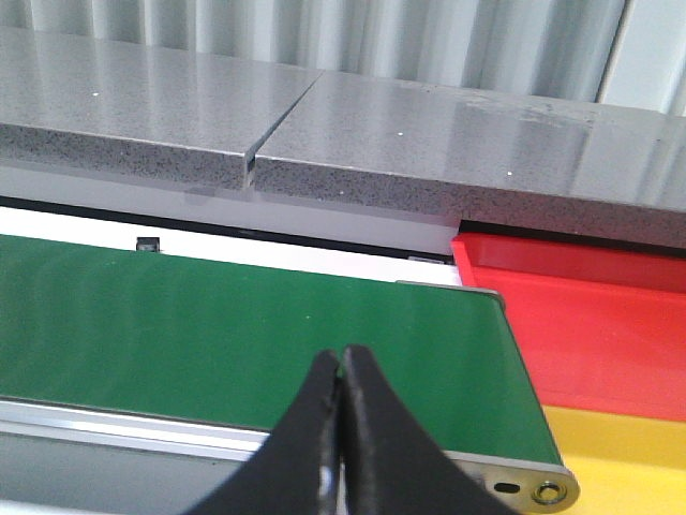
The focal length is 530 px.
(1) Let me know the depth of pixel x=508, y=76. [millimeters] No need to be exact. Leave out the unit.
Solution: 1052
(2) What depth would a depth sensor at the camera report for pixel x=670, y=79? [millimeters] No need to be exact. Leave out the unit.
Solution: 989
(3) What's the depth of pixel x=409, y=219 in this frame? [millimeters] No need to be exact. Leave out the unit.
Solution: 561
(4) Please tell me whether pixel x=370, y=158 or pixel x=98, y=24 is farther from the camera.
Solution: pixel x=98, y=24
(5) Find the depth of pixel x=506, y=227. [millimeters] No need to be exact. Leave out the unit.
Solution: 550
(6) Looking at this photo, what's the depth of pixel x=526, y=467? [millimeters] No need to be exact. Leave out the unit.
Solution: 243
